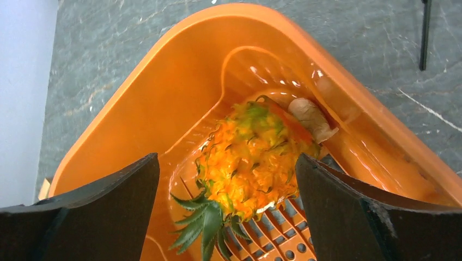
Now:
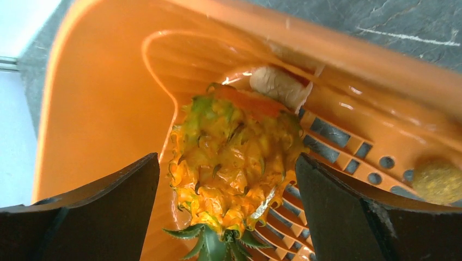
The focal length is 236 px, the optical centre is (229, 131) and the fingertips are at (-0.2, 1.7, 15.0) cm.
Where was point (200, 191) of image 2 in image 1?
[233, 177]
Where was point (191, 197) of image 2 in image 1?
[218, 178]
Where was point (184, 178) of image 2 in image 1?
[221, 162]
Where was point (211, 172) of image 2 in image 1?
[249, 166]
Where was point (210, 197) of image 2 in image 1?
[236, 184]
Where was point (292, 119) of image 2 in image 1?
[317, 151]
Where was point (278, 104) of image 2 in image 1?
[309, 134]
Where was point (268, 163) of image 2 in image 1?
[292, 176]
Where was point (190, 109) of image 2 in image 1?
[243, 109]
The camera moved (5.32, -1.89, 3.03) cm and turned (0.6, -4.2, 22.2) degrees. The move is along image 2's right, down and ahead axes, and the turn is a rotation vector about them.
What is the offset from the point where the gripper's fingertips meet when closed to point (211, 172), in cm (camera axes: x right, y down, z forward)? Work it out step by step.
In image 1: (249, 166)
Lens distortion: small
With the camera's turn undone = (249, 166) rotated by (-0.6, 4.2, -22.2) degrees = (279, 155)
Disparity in x = 279 - 211 = 68 px
Pixels from centre = 279 - 229 = 50 px
Depth = (focal length * move right - pixels from centre * move ahead) / disparity = (236 * 5.32 - 50 * 3.03) / 68 = (1255.52 - 151.5) / 68 = 1104.02 / 68 = 16.2 cm
Right of the camera = (x - centre x) * depth / focal length = (211 - 229) * 16.2 / 236 = -1.2 cm
Down from the camera = (y - centre y) * depth / focal length = (172 - 131) * 16.2 / 236 = 2.8 cm
From the fingertips = (right, down, depth) - fingertips = (-1.2, 2.8, 16.2) - (-0.2, 1.7, 15.0) = (-1.0, 1.1, 1.2) cm
If I closed now, would that point be between the fingertips? maybe
